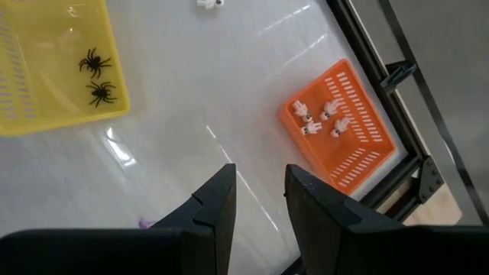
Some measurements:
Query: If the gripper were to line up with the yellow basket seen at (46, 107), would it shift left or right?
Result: Left, as far as I can tell.
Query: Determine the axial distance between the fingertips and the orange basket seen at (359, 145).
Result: It's 26.3cm.
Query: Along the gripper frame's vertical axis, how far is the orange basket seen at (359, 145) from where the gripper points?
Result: It's 9.3cm down.
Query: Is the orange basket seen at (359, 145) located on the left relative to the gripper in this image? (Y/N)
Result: N
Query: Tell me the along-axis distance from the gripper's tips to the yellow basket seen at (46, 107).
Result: 16.8cm or so.
